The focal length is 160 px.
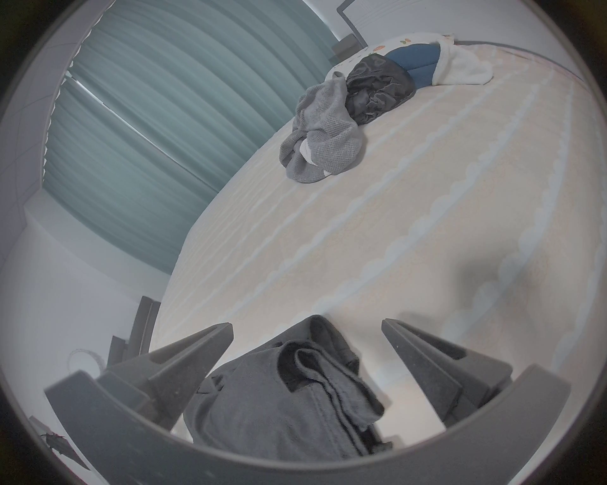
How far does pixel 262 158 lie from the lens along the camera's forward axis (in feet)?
2.300

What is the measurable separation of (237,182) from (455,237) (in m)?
0.881

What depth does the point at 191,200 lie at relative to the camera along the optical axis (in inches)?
56.09

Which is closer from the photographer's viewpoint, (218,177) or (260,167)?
(260,167)

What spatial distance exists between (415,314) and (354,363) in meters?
0.057

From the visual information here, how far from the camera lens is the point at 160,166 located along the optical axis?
3.668 ft

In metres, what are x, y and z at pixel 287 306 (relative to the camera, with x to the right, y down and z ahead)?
(-0.018, 0.071, 0.175)

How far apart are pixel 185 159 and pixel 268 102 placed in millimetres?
854

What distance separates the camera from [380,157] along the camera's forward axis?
0.198 meters

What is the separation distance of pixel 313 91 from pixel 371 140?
0.446ft

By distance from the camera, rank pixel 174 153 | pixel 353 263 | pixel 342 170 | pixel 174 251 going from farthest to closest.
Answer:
1. pixel 174 251
2. pixel 174 153
3. pixel 342 170
4. pixel 353 263

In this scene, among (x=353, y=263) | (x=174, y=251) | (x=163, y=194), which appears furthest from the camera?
(x=174, y=251)

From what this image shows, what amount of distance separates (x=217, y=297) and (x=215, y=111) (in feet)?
4.667

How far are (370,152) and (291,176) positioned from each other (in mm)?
152

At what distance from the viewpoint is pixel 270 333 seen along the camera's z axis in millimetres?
170

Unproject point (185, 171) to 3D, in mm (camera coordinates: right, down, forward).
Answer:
(-1073, -650, 1227)

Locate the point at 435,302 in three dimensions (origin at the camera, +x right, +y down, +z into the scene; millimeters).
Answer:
(92, 41, 92)

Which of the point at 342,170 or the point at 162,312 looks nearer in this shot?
the point at 342,170

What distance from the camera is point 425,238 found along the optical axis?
116 mm

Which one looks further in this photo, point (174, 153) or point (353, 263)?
point (174, 153)

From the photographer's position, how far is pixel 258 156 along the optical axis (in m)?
0.805

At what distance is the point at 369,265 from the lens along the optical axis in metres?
0.139

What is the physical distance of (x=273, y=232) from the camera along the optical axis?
0.272 metres
